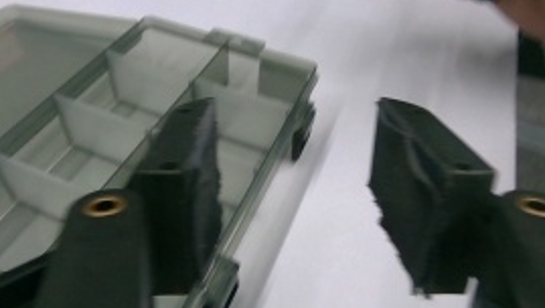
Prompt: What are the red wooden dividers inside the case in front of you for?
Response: The dividers aren't red wood; they look like pale, translucent plastic, and they split the case into compartments.

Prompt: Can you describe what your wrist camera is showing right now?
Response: A clear plastic case divided into compartments sits on a white surface, towards the left. My two dark gripper fingers reach in from the bottom, with the left one in front of the case and the right one over the bare surface. Something blurry and skin-coloured shows at the top right corner.

Prompt: If I'm looking through this camera, how far away is the box at (90,112) in inches? Answer in a sentence.
Response: As far as I can tell, the box at (90,112) is 9.7 in from the camera.

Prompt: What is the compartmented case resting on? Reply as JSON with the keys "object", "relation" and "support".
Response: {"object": "clear compartmented case", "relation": "on", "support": "white surface"}

